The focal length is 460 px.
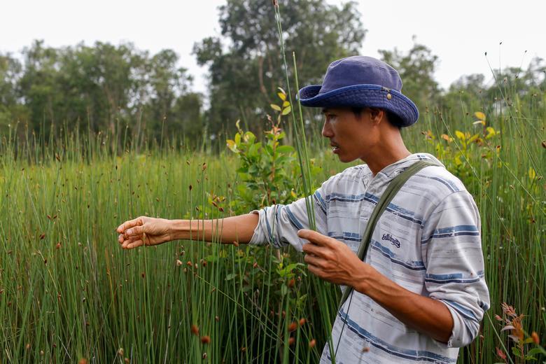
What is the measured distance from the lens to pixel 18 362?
5.99 feet

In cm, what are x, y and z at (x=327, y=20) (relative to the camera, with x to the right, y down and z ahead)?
(341, -1001, 2850)

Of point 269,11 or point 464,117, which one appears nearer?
point 464,117

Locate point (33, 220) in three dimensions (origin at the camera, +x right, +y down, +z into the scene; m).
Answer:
(-1.34, 0.21, 2.57)

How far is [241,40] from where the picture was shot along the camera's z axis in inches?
1054

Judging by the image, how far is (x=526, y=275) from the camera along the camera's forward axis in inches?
86.0

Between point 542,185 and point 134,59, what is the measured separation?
35953 millimetres

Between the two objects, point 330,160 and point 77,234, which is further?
point 330,160

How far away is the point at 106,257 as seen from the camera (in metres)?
2.09

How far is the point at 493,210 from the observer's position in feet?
6.42

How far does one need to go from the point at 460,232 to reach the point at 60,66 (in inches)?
1699

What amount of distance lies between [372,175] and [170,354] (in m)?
1.00

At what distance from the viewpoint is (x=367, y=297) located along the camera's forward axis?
1.45 metres

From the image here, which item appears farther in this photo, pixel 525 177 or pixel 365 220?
pixel 525 177

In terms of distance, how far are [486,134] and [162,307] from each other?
9.01ft

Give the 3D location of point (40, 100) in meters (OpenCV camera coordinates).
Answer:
(-16.44, -5.78, 32.53)

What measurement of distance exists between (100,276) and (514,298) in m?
1.94

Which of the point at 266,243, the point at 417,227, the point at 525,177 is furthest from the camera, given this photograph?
the point at 525,177

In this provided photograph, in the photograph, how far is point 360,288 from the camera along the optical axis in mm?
1236

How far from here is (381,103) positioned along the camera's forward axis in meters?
1.43

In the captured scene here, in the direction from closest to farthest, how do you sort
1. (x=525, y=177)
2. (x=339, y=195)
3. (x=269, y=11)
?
(x=339, y=195), (x=525, y=177), (x=269, y=11)

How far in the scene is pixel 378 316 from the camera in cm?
140

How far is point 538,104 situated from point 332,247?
2545mm
